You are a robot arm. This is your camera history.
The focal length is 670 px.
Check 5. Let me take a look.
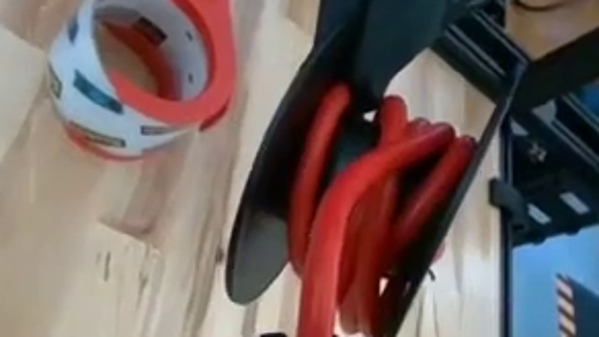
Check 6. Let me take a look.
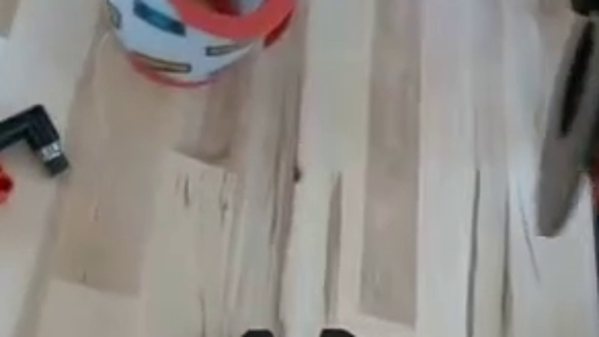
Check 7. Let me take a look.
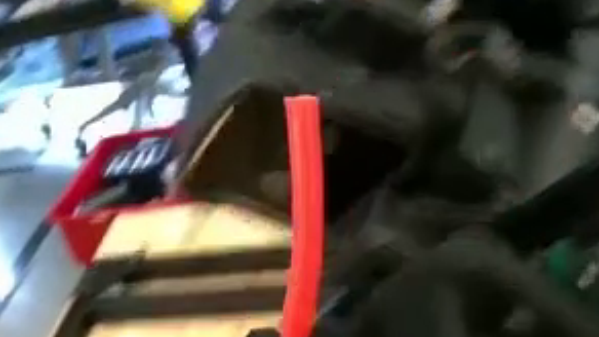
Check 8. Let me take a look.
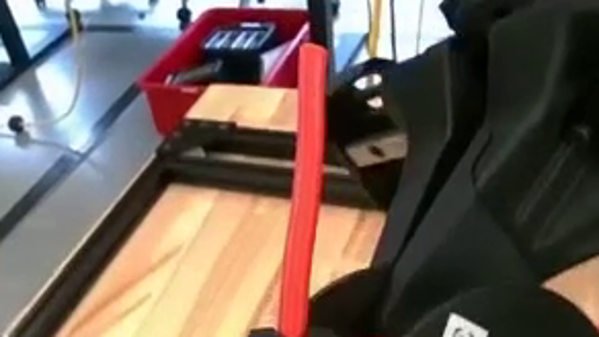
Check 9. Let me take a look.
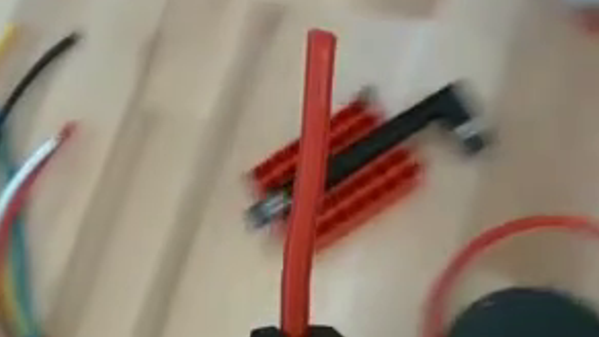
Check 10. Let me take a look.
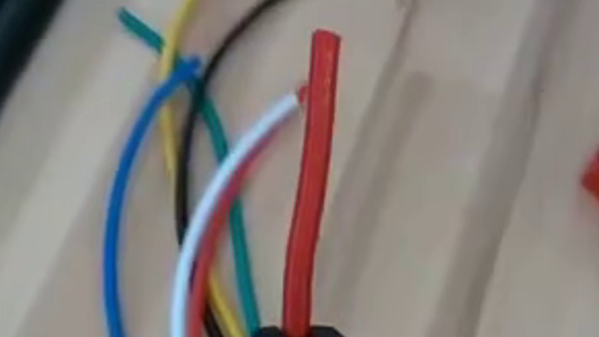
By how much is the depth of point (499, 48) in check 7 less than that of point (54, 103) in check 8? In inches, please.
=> 94.1 inches
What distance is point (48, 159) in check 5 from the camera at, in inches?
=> roughly 12.9 inches
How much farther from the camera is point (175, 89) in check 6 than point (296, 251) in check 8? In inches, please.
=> 9.8 inches
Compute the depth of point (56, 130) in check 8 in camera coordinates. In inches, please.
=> roughly 94.6 inches
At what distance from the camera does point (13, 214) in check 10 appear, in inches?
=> roughly 9.5 inches
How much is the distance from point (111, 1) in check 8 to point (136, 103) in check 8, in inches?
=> roughly 43.8 inches
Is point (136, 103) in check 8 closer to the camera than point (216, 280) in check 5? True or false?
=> false
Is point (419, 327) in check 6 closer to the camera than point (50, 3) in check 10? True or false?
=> false
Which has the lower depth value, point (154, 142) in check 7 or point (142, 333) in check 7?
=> point (142, 333) in check 7
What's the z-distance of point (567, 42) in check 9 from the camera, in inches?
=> roughly 12.4 inches
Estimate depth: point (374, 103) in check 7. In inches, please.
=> roughly 5.6 inches
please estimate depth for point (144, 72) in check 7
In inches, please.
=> roughly 109.0 inches
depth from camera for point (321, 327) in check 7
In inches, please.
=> roughly 4.0 inches
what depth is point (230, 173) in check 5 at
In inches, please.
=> roughly 16.2 inches
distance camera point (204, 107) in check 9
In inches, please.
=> roughly 12.7 inches
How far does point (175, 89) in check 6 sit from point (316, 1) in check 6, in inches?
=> roughly 5.3 inches
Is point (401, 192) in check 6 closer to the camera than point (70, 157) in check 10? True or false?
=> false
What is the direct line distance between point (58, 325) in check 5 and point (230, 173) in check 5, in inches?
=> roughly 5.9 inches
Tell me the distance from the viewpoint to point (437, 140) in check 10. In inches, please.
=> roughly 9.6 inches
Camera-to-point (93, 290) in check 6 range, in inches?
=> roughly 11.4 inches
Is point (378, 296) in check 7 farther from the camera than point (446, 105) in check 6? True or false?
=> false
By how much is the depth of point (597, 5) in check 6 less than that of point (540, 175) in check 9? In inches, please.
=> 5.8 inches
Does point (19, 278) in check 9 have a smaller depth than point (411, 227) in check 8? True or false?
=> false
